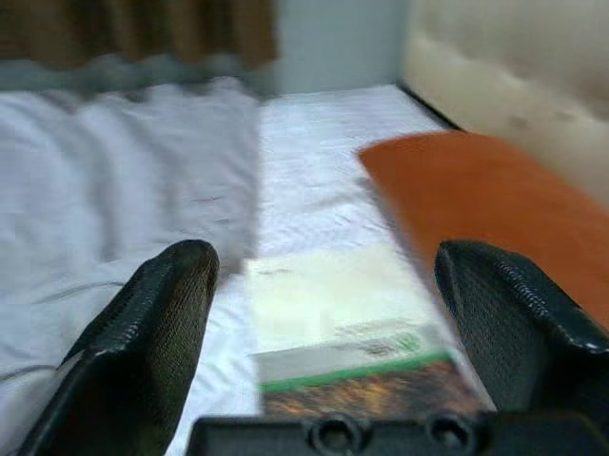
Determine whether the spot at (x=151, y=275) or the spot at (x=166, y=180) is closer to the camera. the spot at (x=151, y=275)
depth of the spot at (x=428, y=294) around 46.5 cm
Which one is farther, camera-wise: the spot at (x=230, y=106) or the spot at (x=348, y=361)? the spot at (x=230, y=106)
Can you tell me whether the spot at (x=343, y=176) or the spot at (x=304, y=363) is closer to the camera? the spot at (x=304, y=363)
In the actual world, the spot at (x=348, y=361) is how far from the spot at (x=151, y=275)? around 35.5 cm
